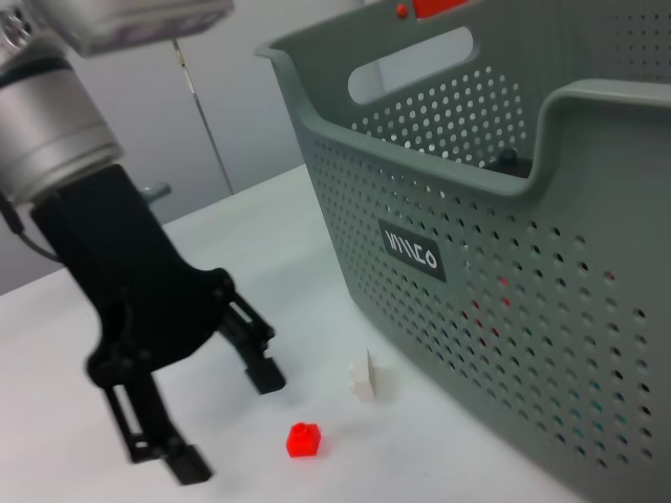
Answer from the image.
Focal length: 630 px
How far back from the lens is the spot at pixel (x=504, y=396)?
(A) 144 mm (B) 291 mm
(B)
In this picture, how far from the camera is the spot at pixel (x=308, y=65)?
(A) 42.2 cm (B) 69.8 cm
(A)
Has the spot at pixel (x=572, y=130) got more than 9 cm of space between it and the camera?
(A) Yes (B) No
(A)
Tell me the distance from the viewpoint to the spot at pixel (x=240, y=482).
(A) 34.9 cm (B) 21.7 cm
(A)
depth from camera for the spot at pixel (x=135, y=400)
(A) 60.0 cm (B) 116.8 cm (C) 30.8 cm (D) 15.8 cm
(C)
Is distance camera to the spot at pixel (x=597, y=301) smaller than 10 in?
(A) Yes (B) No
(A)
